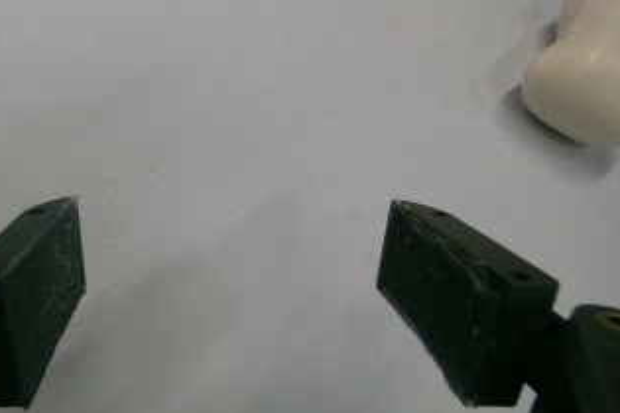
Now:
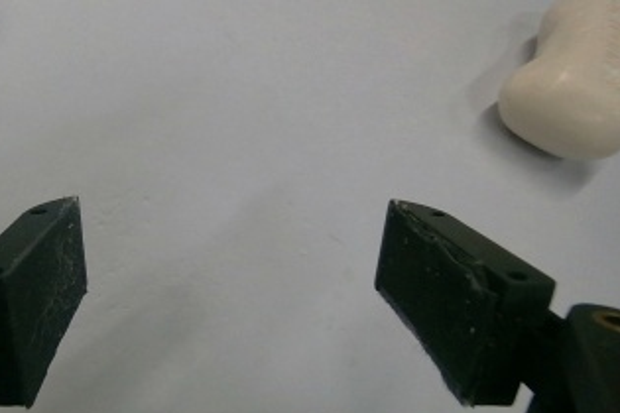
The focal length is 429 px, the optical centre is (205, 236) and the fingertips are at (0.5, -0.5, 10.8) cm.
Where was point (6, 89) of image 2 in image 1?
out of view
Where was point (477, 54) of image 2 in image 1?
[496, 36]
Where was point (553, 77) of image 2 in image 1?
[584, 57]
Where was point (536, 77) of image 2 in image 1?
[565, 57]
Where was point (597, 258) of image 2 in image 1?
out of view
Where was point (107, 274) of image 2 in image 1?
[109, 251]
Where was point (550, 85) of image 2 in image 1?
[581, 65]
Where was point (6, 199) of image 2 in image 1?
out of view
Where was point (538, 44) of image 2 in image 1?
[559, 28]
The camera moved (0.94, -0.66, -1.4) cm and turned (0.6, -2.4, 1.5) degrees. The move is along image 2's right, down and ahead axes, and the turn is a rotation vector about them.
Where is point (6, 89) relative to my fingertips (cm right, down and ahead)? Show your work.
Same point in image 1: out of view, so can't triangulate
Estimated depth ≈ 17.7 cm
Right of the camera = (x - centre x) × depth / focal length = (6 - 205) × 17.7 / 429 = -8.2 cm
Down from the camera = (y - centre y) × depth / focal length = (89 - 236) × 17.7 / 429 = -6.1 cm
From the fingertips = (right, down, depth) - fingertips = (-8.2, -6.1, 17.7) - (0.5, -0.5, 10.8) = (-8.7, -5.6, 6.9) cm
Between the fingers? no
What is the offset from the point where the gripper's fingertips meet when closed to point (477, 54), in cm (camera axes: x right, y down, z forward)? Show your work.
Same point in image 1: (496, 36)
Lens distortion: small
With the camera's turn undone = (496, 36) rotated by (-0.6, 2.4, -1.5) degrees = (516, 28)
Parallax in x = 516 - 477 = 39 px
Pixels from centre = 516 - 205 = 311 px
Depth = (focal length × move right - pixels from centre × move ahead) / parallax = (429 × 0.94 - 311 × (-1.4)) / 39 = (403.26 - (-435.4)) / 39 = 838.66 / 39 = 21.5 cm
Right of the camera ≈ 13.8 cm
Down from the camera ≈ -9.3 cm
From the fingertips = (right, down, depth) - fingertips = (13.8, -9.3, 21.5) - (0.5, -0.5, 10.8) = (13.3, -8.8, 10.7) cm
Between the fingers? no
